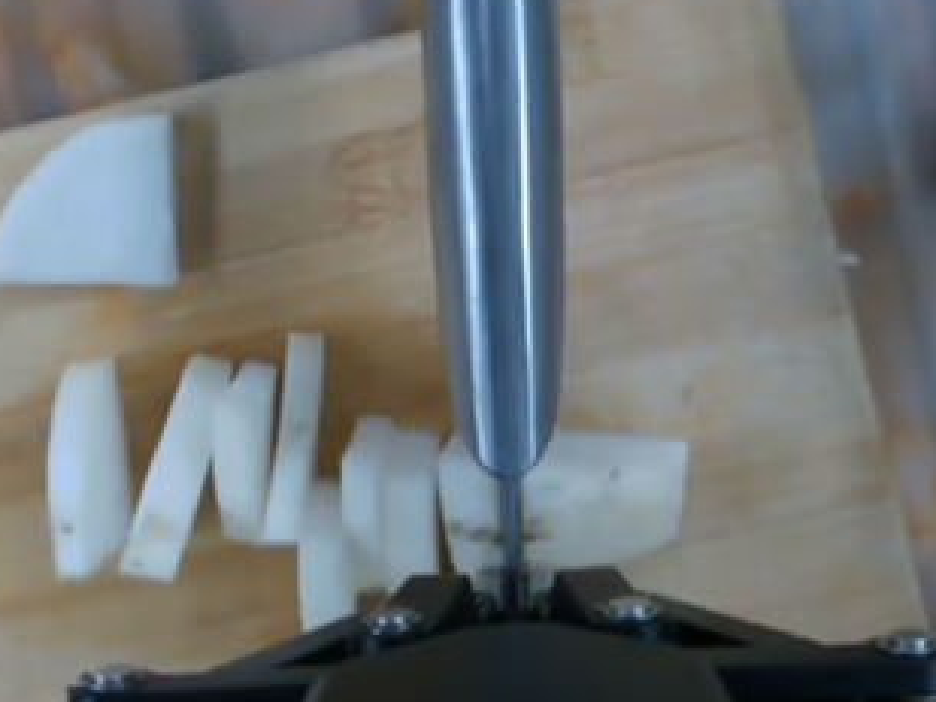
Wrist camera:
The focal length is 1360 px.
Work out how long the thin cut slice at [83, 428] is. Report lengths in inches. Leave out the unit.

1.8

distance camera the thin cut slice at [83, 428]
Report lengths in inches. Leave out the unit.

10.8

